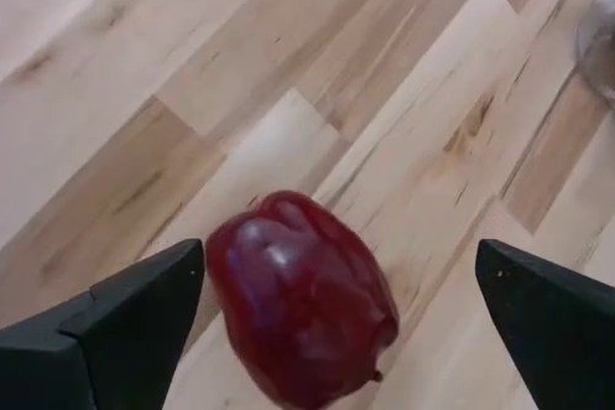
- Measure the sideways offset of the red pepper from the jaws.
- It comes to 1.5 centimetres to the left.
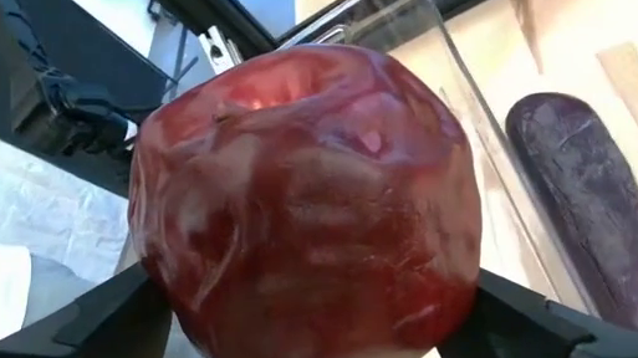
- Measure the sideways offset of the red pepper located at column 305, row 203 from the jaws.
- It comes to 0.4 centimetres to the left.
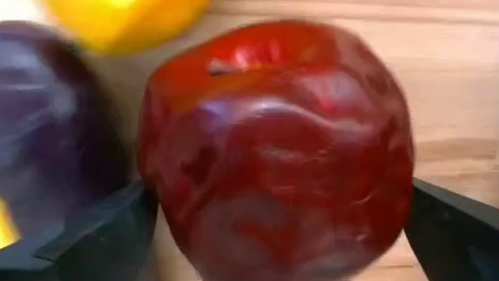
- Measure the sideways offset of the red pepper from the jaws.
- It comes to 0.5 centimetres to the left.
